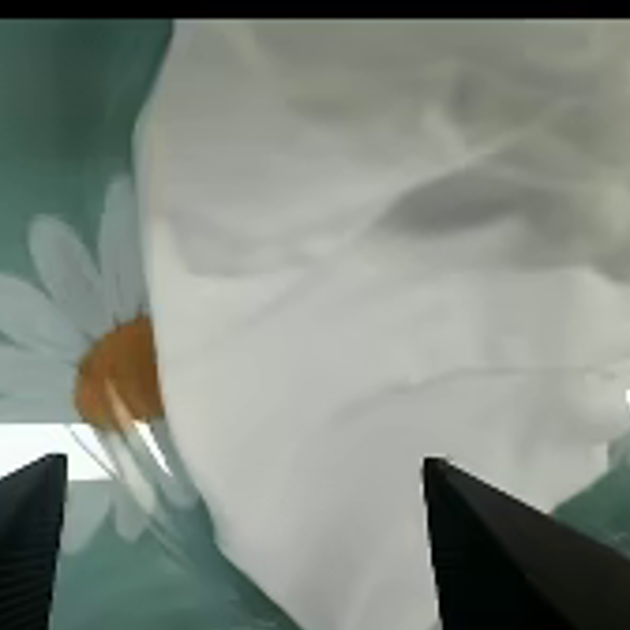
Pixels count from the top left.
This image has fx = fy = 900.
point (466,388) depth value (millimeters): 360
larger camera distance point (331,133) or point (583,185): point (583,185)
camera range gap point (388,481) over point (309,388) (millimeters): 51
distance point (118,226) to point (331,133) (millimeters): 72
Euclidean distance point (583,185) to point (309,388) (millimeters): 138
camera range to point (391,436) (millimeters): 343
camera depth of point (118,226) (millimeters): 231
